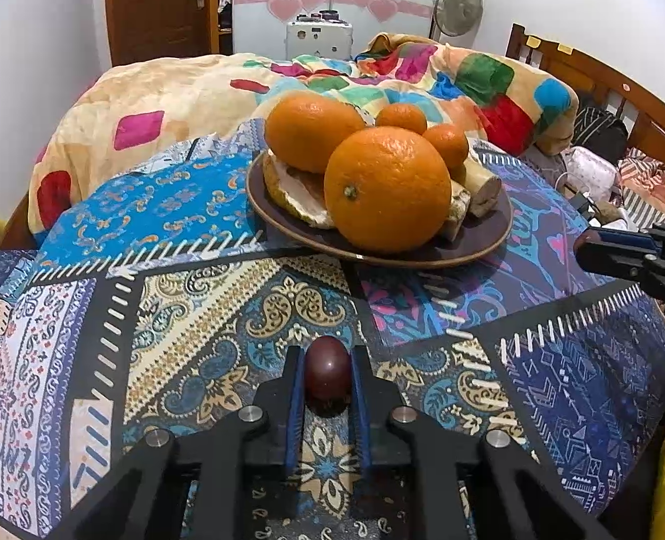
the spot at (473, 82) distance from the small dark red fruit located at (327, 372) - 0.790 m.
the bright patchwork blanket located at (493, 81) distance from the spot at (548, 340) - 0.688 m.
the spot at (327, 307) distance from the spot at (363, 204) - 0.054 m.
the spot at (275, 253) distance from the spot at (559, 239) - 0.233 m.
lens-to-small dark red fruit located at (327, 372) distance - 0.110 m.
